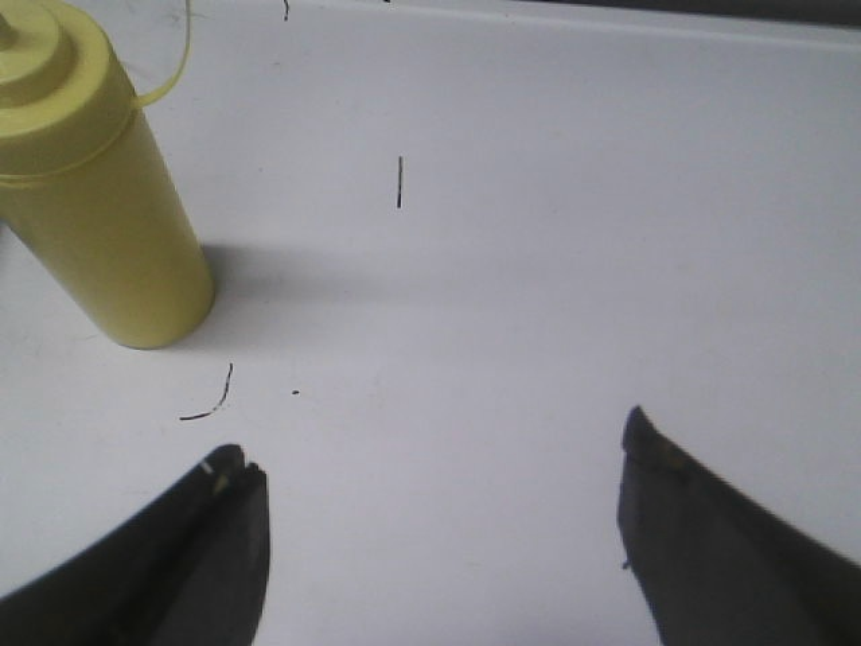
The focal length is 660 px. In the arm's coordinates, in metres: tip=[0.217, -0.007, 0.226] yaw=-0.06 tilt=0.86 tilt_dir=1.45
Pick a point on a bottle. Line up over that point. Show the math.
Bottle: pixel (88, 194)
Where the gripper would land: (411, 600)
Error right in the image ≈ -0.114 m
Error up in the image ≈ 0.116 m
Image right, in the arm's axes = (cos(yaw), sin(yaw)) = (cos(-0.06), sin(-0.06)) = (0.998, -0.060)
Image up, in the arm's axes = (-sin(yaw), cos(yaw)) = (0.060, 0.998)
Move = error right × image right + error up × image up = -0.114 × (0.998, -0.060) + 0.116 × (0.060, 0.998) = (-0.107, 0.123) m
Target = tip + move = (0.217, -0.007) + (-0.107, 0.123) = (0.110, 0.116) m
Distance to move = √((-0.107)² + 0.123²) = 0.163 m
Lined up before moving (within 0.02 m)? 0.163 ≥ 0.02, so no
